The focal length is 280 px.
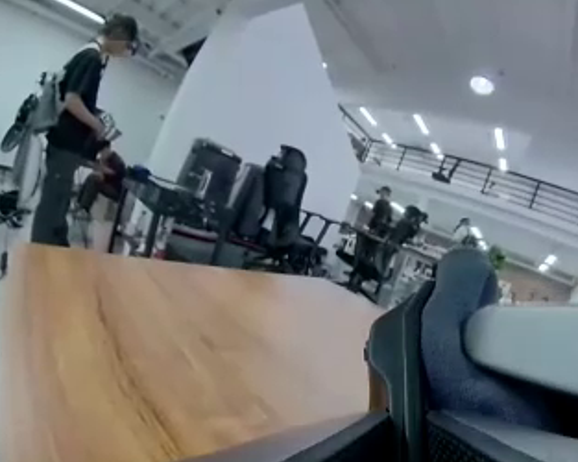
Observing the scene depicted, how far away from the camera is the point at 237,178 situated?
376.7cm

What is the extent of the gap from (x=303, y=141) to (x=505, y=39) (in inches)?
154.66

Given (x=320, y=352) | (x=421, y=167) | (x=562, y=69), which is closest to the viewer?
(x=320, y=352)

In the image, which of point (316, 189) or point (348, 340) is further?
point (316, 189)

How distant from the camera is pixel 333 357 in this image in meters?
0.473

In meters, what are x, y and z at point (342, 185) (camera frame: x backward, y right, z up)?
(-5.500, 1.011, 0.904)

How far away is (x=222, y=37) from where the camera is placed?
281.0 centimetres

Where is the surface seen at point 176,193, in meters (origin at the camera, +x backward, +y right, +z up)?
(-1.609, -0.613, 0.208)

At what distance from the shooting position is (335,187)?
17.416 feet

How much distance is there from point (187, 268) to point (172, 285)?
5.22 inches

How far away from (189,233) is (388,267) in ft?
6.637

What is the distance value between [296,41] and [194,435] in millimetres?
4308

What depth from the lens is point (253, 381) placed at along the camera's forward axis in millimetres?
348

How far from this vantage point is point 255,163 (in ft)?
12.410

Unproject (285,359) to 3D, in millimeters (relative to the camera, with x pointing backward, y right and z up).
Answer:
(-427, -15, -200)

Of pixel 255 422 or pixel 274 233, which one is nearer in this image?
pixel 255 422

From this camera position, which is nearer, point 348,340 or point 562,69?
point 348,340

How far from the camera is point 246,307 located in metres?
0.603

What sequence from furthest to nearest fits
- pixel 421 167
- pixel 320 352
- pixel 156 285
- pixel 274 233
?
pixel 421 167
pixel 274 233
pixel 156 285
pixel 320 352

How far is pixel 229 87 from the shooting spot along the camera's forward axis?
313.5 cm

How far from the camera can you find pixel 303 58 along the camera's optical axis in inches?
149.21

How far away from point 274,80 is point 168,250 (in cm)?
244.9

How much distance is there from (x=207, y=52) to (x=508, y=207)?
5632 mm
